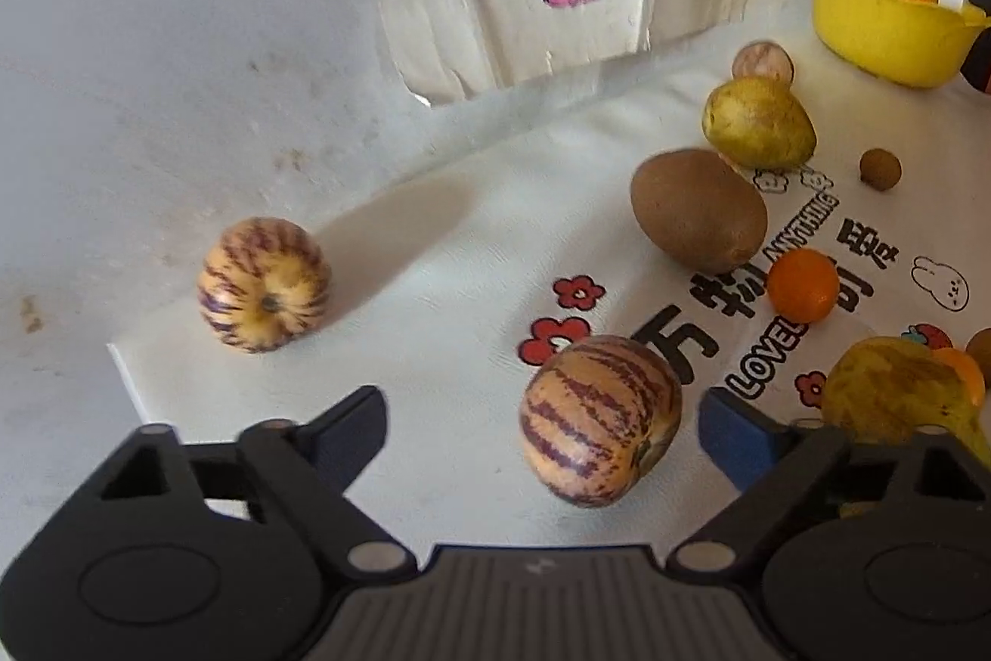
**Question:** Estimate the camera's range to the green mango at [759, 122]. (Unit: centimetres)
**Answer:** Roughly 29 cm.

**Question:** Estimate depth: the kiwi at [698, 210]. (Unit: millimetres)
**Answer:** The depth is 226 mm.

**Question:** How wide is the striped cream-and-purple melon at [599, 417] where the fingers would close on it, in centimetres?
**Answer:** Just about 5 cm.

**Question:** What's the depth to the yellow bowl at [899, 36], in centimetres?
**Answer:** About 40 cm from the camera.

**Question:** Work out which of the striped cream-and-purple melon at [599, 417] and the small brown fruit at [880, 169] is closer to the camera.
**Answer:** The striped cream-and-purple melon sits closer.

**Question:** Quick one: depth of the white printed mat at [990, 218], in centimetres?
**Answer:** Its depth is about 30 cm.

